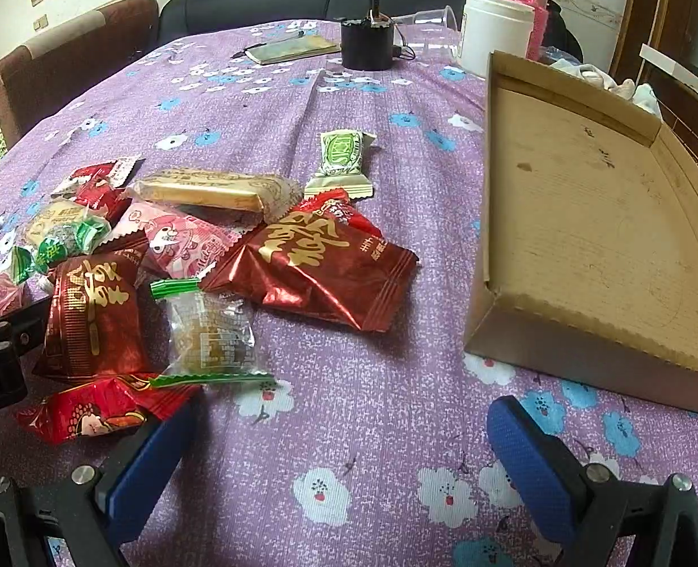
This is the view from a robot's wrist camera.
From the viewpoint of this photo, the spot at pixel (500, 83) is 28.2 centimetres away.
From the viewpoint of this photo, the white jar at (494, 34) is 29.1 centimetres away.
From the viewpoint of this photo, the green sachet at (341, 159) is 17.6 centimetres away.
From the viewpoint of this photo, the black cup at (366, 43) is 30.4 centimetres away.
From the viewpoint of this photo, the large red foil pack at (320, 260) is 12.5 centimetres away.
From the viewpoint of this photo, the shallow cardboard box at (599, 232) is 16.2 centimetres away.
